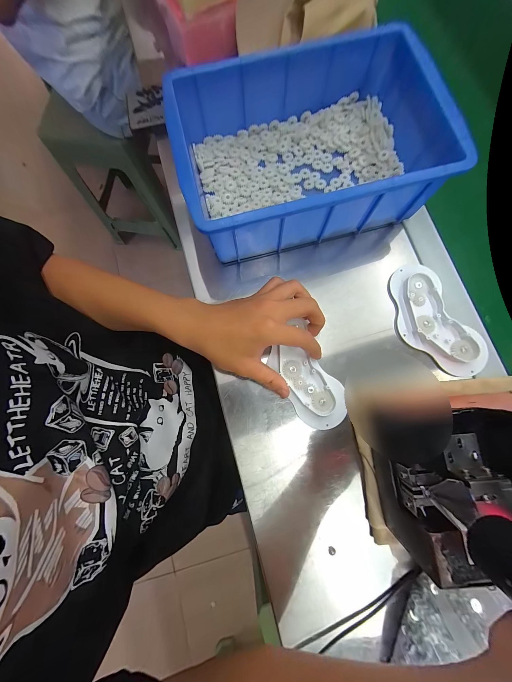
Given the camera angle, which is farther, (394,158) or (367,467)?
(394,158)

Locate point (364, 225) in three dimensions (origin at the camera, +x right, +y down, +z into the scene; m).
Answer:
(0.142, -0.151, 0.298)

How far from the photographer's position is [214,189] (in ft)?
1.042

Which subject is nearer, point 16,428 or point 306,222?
point 16,428

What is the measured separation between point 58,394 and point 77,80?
82.5 centimetres

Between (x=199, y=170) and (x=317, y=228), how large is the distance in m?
0.191

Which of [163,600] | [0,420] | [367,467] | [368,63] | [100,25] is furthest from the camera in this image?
[163,600]

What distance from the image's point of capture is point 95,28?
518mm

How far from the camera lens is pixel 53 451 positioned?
0.198 metres

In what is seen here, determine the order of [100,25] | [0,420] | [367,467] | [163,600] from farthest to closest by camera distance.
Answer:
[163,600] → [100,25] → [367,467] → [0,420]

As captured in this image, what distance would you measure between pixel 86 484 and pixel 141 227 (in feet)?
3.717

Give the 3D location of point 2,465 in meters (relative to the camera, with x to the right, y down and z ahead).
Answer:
(-0.178, 0.087, 0.161)

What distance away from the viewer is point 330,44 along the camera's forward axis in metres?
0.269

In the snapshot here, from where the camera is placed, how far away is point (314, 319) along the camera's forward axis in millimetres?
257

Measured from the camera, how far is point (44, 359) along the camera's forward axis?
0.686 feet

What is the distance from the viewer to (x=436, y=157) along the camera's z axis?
10.20 inches

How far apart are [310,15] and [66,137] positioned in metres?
0.854

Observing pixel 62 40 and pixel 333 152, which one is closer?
pixel 333 152

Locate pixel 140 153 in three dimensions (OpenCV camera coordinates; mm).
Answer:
(-382, -621, 758)

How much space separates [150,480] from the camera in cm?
29.2

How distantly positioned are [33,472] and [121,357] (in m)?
0.161

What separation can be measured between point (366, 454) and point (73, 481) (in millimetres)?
293

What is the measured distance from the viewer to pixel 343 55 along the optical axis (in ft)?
0.920
